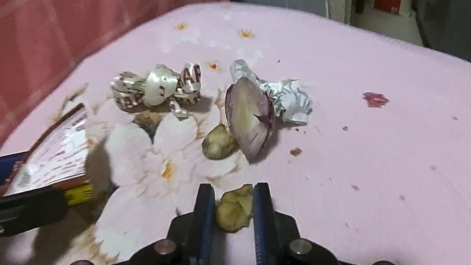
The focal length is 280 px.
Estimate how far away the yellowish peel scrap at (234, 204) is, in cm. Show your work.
True size ~ 2.0 cm
Opposite edges: (234, 189), (234, 233)
Apparent size = 233 - 189 = 44 px
Distance = focal length * true size / apparent size = 280 * 2.0 / 44 = 12.7 cm
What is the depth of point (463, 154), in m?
0.117
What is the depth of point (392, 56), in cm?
19.2
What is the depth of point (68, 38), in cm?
28.4
